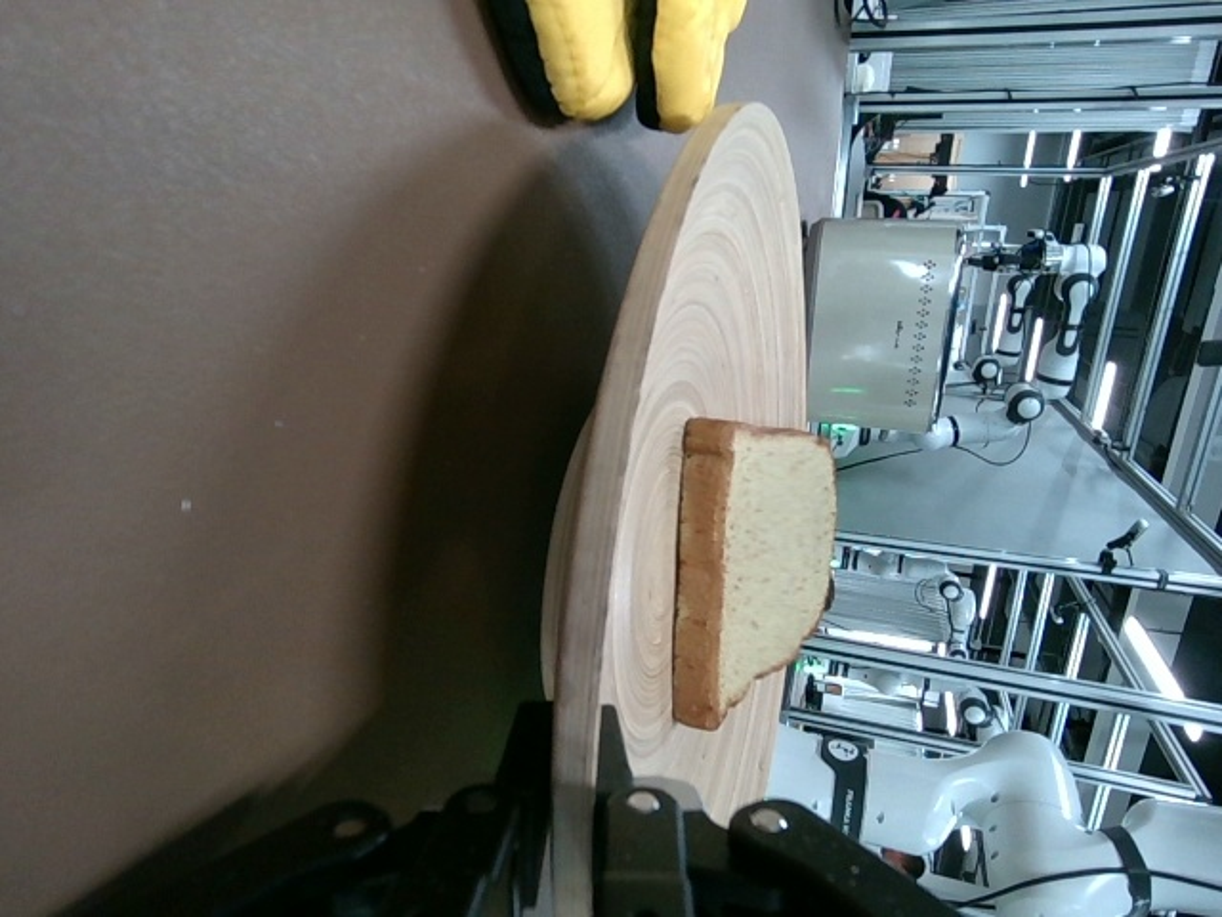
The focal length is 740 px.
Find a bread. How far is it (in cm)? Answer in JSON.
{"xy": [757, 495], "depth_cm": 24.1}
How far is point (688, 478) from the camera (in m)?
0.23
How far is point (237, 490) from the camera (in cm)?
10.6
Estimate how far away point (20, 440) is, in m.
0.08
